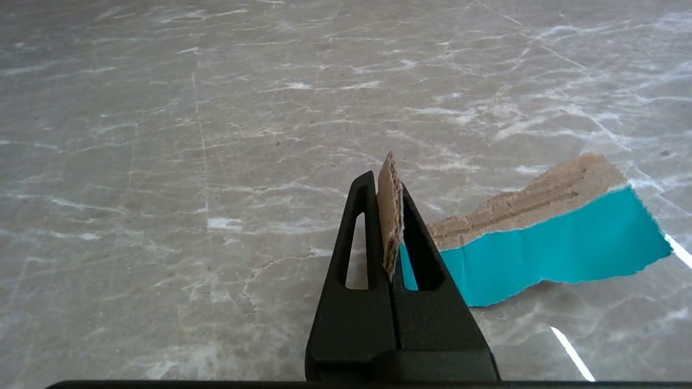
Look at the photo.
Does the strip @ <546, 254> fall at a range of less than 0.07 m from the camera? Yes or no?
No.

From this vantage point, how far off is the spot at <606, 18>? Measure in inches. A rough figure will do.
About 10 in.

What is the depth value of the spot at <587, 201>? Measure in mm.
About 124 mm.

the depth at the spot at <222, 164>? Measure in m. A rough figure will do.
About 0.17 m.

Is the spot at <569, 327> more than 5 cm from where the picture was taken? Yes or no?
Yes.

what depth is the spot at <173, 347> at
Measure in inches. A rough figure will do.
About 4 in.

